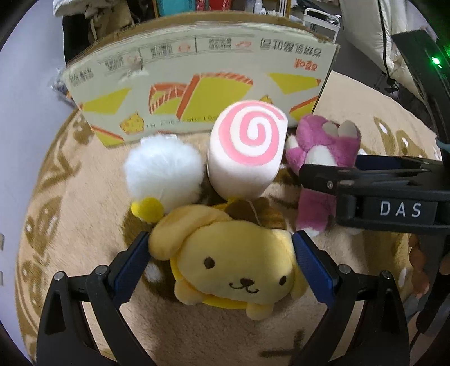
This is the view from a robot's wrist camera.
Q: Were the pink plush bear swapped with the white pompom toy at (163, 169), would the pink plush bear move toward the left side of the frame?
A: yes
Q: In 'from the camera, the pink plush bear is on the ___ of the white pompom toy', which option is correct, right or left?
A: right
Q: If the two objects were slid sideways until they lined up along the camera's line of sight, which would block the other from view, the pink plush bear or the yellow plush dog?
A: the yellow plush dog
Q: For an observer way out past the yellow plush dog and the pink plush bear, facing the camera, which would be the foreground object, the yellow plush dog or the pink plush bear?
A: the pink plush bear
